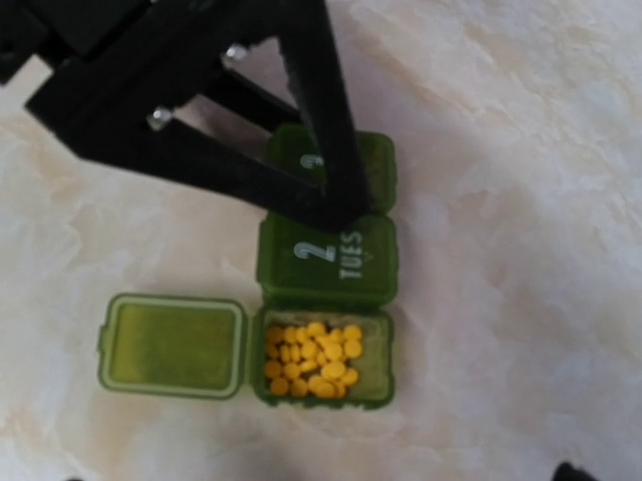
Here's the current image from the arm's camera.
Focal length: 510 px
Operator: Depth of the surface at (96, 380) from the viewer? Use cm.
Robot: The depth is 15.0 cm.
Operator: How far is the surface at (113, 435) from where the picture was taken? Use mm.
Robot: It's roughly 144 mm from the lens.
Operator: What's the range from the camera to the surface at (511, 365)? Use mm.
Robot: 169 mm or so.
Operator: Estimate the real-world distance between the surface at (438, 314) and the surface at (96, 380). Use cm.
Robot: Estimated: 11.5 cm.
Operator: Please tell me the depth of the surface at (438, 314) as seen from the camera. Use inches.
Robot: Roughly 6.8 in from the viewpoint.
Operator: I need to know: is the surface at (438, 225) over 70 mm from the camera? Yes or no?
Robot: yes
